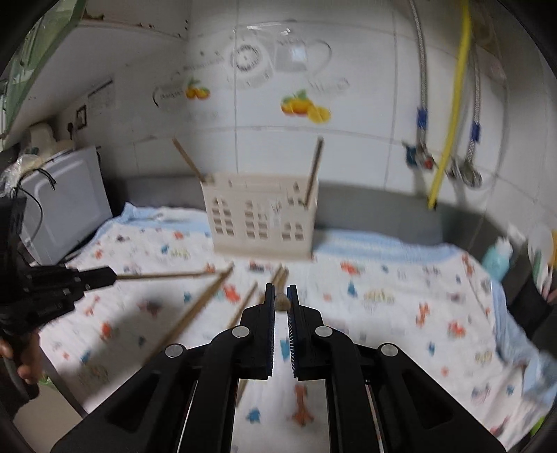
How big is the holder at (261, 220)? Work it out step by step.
Physical span ≈ 18.6 cm
Edge pixels: (207, 213), (314, 218)
Span in the image = √((314 − 207)² + (218 − 213)²) = 107 px
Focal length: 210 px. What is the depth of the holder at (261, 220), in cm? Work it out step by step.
Depth = focal length × physical span ÷ span in the image = 210 × 18.6 ÷ 107 = 36.5 cm
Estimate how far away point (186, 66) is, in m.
0.341
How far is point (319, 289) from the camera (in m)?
0.335
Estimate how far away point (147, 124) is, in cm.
43.5
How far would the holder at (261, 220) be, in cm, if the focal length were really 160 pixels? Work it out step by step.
Depth = focal length × physical span ÷ span in the image = 160 × 18.6 ÷ 107 = 27.8 cm
